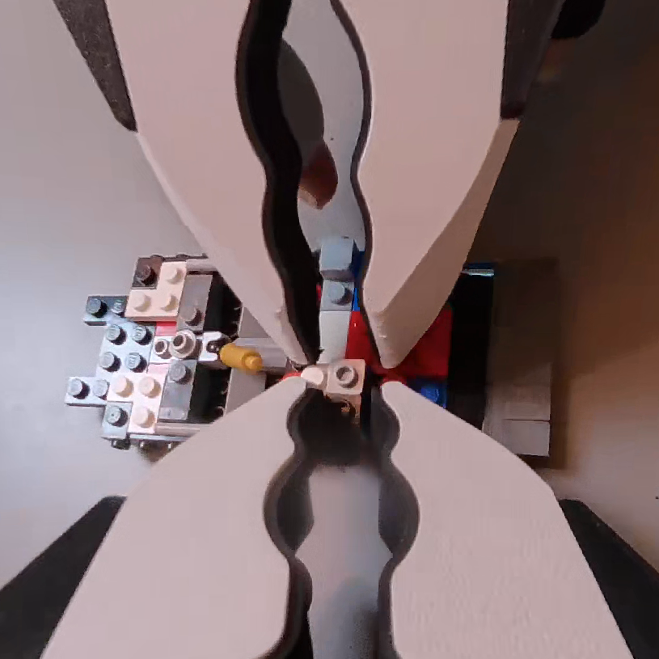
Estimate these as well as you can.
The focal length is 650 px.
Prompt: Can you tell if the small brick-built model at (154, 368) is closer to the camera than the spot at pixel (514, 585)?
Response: no

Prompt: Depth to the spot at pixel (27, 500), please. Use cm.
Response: 18.0 centimetres

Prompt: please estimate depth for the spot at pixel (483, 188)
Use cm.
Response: 11.5 centimetres

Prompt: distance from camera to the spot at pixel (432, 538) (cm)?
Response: 8.2 centimetres

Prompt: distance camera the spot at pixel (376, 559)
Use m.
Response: 0.145 metres

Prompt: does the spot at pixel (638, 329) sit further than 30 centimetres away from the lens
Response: no

